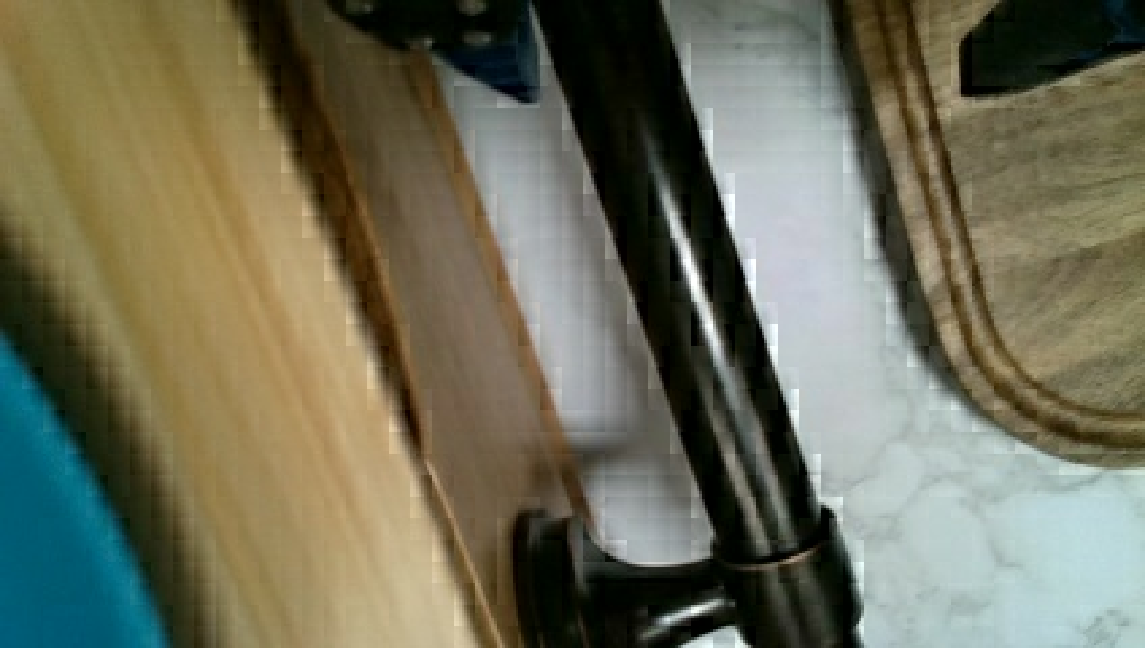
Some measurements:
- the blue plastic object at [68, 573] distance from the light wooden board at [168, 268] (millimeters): 40
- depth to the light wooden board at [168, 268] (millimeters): 112
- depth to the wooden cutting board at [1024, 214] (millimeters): 216
